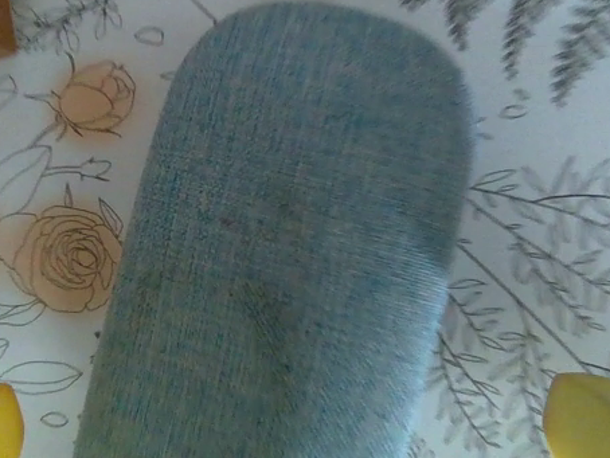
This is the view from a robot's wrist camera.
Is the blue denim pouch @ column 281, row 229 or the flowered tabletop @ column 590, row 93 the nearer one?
The blue denim pouch, by the look of it.

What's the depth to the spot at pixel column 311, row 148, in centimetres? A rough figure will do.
Around 9 cm.

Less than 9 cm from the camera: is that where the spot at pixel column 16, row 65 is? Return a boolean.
false

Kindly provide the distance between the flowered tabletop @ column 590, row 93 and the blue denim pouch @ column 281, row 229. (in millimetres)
I get 82 mm.

